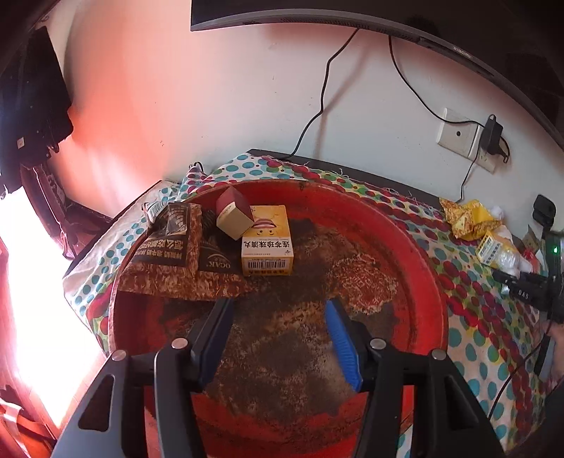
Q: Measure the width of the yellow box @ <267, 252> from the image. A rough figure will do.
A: 5 cm
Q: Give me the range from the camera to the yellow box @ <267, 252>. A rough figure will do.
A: 21 cm
